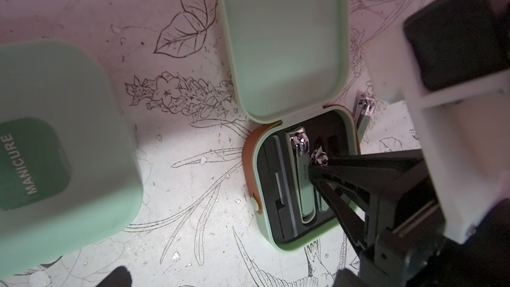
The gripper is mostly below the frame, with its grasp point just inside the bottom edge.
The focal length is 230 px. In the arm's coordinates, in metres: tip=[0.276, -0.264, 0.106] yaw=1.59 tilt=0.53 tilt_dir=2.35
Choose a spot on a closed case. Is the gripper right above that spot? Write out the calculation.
Closed case: at (17, 162)
Going straight down, the gripper lands at: (188, 206)
Error right in the image ~ -0.091 m
Error up in the image ~ 0.044 m
Image right, in the arm's axes = (cos(yaw), sin(yaw)) = (cos(1.59), sin(1.59)) = (-0.019, 1.000)
Image up, in the arm's axes = (-sin(yaw), cos(yaw)) = (-1.000, -0.019)
Move = error right * image right + error up * image up = -0.091 * (-0.019, 1.000) + 0.044 * (-1.000, -0.019) = (-0.042, -0.092) m
Target = tip + move = (0.276, -0.264) + (-0.042, -0.092) = (0.234, -0.356) m
Length of the move = sqrt((-0.042)**2 + (-0.092)**2) = 0.101 m
Lined up (within 0.02 m)? 0.101 >= 0.02, so no
